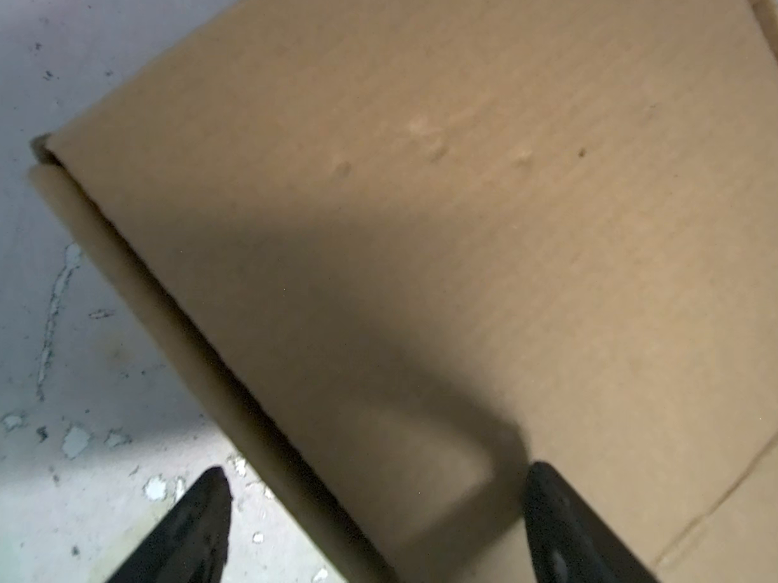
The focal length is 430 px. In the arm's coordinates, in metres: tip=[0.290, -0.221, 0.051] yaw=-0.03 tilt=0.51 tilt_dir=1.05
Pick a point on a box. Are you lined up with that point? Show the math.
Box: at (468, 211)
Going straight down, the gripper lands at: (369, 485)
Error right in the picture ≈ 0.020 m
Error up in the picture ≈ 0.056 m
Picture right, in the arm's axes = (cos(yaw), sin(yaw)) = (cos(-0.03), sin(-0.03)) = (1.000, -0.030)
Picture up, in the arm's axes = (-sin(yaw), cos(yaw)) = (0.030, 1.000)
Move = error right × picture right + error up × picture up = 0.020 × (1.000, -0.030) + 0.056 × (0.030, 1.000) = (0.022, 0.055) m
Goal = tip + move = (0.290, -0.221) + (0.022, 0.055) = (0.312, -0.166) m
Distance to move = √(0.022² + 0.055²) = 0.059 m
Lined up (within 0.02 m)? 0.059 ≥ 0.02, so no
